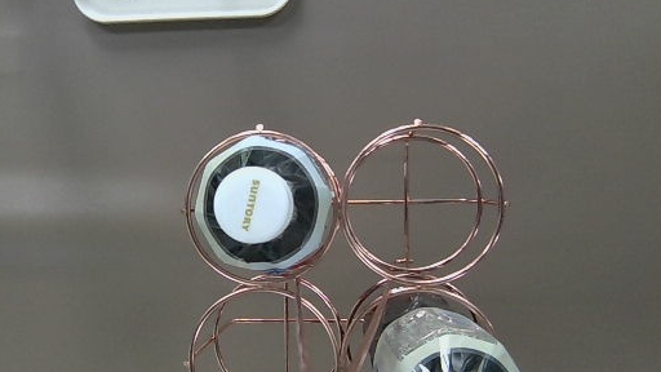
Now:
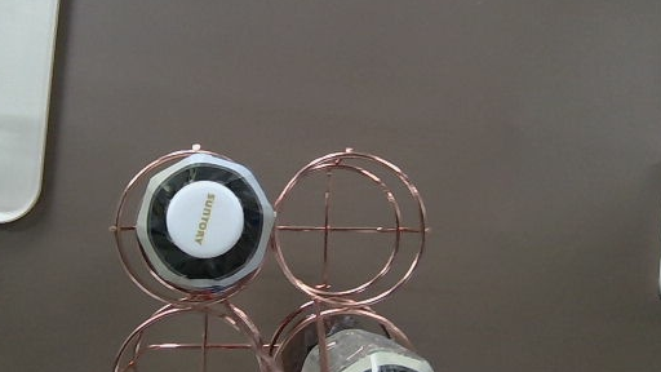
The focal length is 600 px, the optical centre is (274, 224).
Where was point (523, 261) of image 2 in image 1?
out of view
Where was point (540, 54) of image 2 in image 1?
out of view
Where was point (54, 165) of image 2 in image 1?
out of view
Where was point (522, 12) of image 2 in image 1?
out of view
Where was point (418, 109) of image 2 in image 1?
out of view
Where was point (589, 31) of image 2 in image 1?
out of view
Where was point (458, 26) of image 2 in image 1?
out of view
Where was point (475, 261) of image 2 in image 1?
out of view
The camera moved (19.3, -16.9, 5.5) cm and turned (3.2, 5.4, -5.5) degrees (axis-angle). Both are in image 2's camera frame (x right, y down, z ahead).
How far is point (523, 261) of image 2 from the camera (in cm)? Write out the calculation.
Same point in image 1: out of view, so can't triangulate
Estimated depth ≈ 54.4 cm
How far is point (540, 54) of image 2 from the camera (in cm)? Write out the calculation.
Same point in image 1: out of view, so can't triangulate
Estimated depth ≈ 55.1 cm
